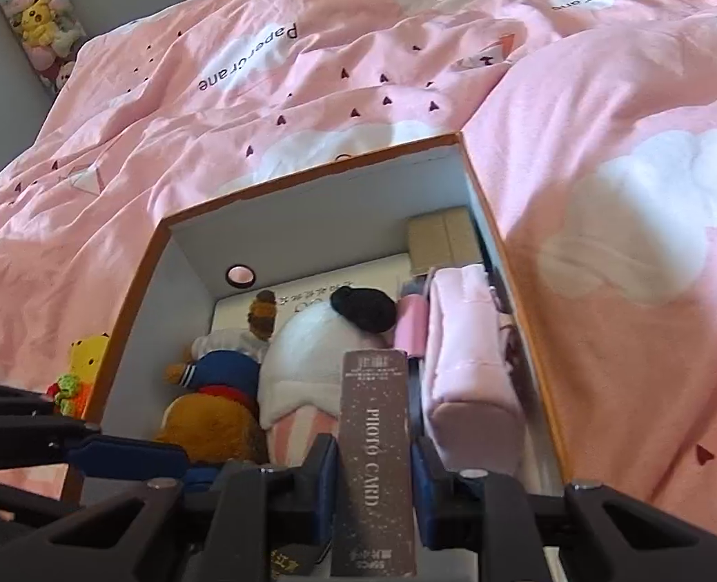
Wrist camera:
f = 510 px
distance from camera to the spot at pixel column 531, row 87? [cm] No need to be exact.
About 38cm.
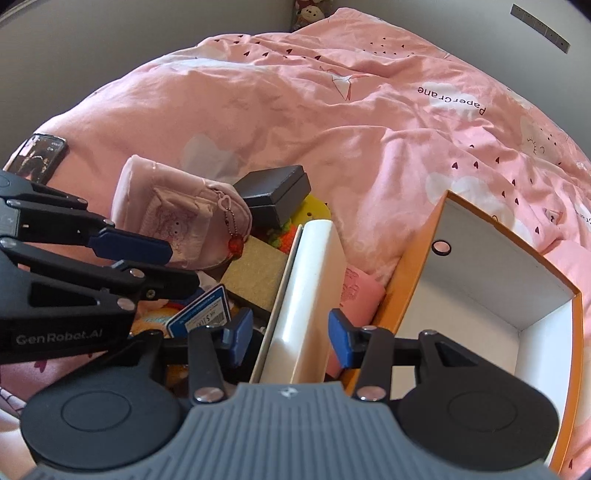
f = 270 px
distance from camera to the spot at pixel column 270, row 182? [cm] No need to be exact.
About 26cm.
